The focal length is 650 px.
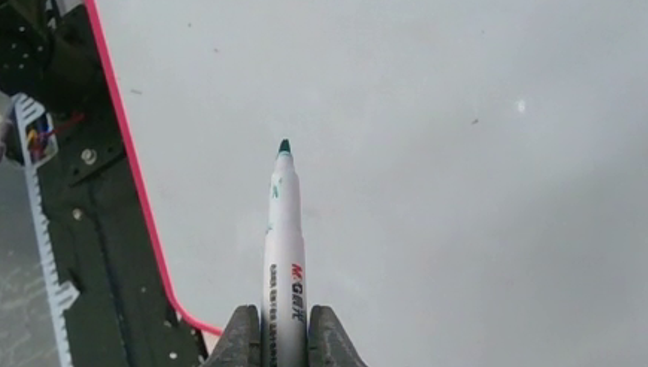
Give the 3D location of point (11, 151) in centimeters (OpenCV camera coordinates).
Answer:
(-31.6, -3.2, 64.4)

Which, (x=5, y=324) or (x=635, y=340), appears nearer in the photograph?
(x=635, y=340)

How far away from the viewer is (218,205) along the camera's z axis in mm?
378

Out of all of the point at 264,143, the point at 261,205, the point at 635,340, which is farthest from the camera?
the point at 261,205

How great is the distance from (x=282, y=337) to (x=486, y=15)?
16.4 cm

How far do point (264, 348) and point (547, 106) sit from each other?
0.176 meters

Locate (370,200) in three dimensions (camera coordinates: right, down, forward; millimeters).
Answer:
(22, 9, 311)

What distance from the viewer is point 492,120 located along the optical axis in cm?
25.7

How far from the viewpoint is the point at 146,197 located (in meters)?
0.411

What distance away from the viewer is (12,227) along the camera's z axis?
0.604m

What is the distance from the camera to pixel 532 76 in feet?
0.793

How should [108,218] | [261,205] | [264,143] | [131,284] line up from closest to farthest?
1. [264,143]
2. [261,205]
3. [131,284]
4. [108,218]

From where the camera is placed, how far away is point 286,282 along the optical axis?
14.0cm

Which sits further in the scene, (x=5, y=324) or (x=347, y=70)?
(x=5, y=324)

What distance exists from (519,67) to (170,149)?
0.692 feet

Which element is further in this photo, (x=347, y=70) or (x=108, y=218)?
(x=108, y=218)

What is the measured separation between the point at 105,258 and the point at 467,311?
345 mm

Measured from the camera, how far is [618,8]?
21.7 cm

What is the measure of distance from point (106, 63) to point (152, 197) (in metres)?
0.088

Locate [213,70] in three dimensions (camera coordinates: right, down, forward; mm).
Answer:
(-56, -56, 329)

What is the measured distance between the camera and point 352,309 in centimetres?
35.4

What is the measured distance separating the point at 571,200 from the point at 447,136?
0.183ft

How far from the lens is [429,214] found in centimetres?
29.6
